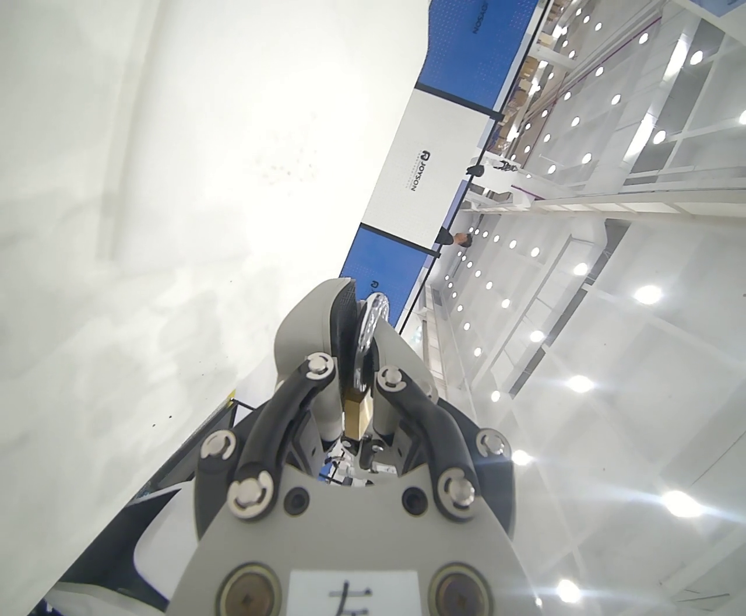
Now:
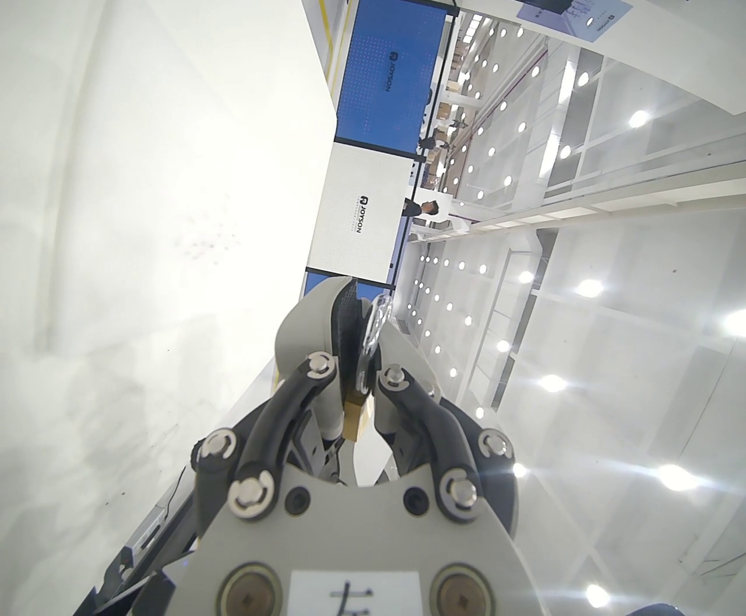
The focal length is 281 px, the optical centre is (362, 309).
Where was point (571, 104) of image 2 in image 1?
[677, 84]
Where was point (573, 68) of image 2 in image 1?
[687, 43]
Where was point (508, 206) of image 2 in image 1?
[580, 187]
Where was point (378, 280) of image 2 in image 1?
[424, 245]
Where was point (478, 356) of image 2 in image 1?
[508, 341]
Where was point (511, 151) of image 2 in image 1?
[597, 125]
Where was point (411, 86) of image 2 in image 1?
[503, 31]
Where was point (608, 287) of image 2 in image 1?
[669, 297]
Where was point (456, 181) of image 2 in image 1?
[527, 149]
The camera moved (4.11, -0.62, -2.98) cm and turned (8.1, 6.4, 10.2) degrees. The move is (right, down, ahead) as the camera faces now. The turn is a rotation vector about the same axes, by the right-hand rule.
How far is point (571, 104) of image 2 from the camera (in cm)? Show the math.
Match in image 1: (677, 84)
Lens distortion: too large to triangulate
Depth ≈ 673.0 cm
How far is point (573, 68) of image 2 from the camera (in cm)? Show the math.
Match in image 1: (687, 43)
Lens distortion: too large to triangulate
Depth ≈ 646.7 cm
